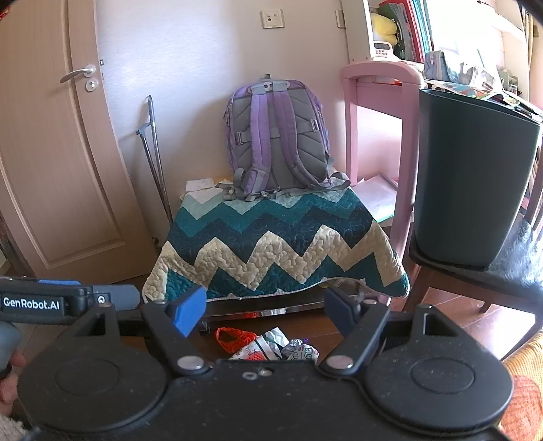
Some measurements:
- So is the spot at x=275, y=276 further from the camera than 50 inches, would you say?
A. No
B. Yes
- A
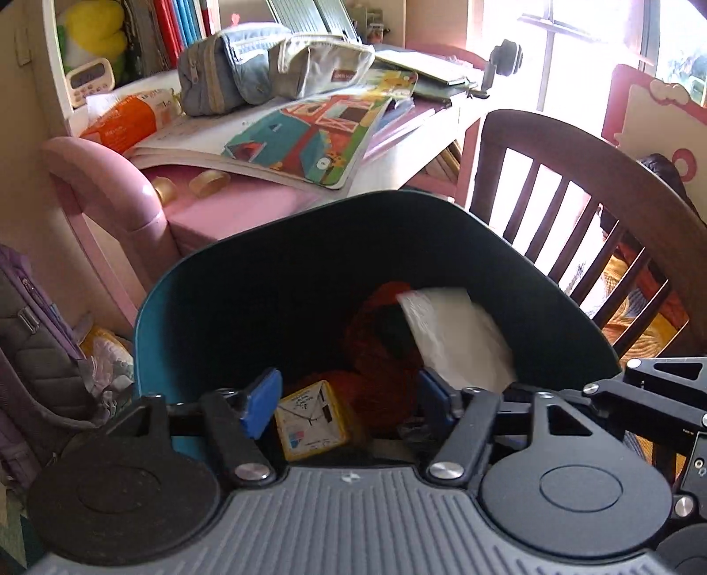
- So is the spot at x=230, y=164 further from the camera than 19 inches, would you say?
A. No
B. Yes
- A
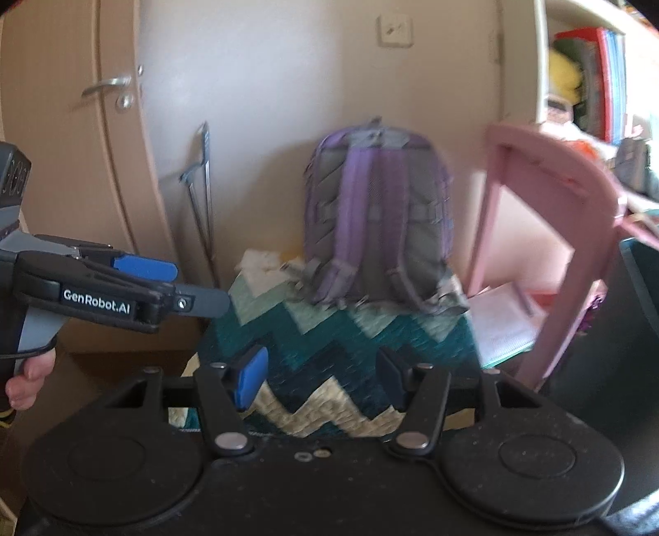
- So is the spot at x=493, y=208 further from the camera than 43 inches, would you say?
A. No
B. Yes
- A
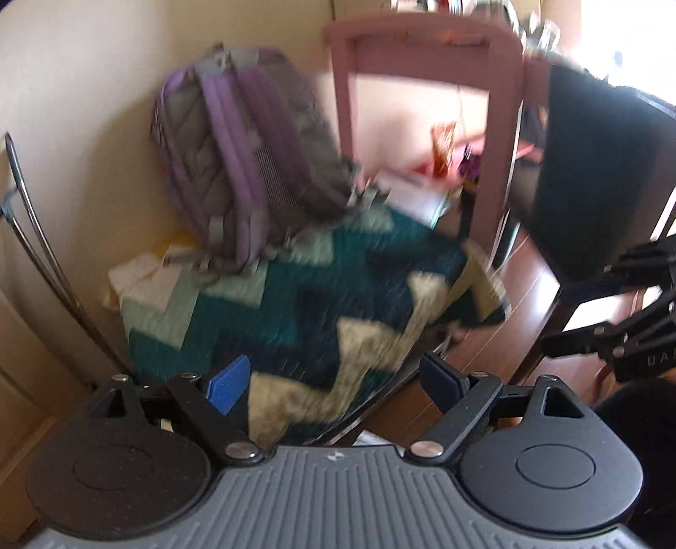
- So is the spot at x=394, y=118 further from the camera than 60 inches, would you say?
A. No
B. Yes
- A
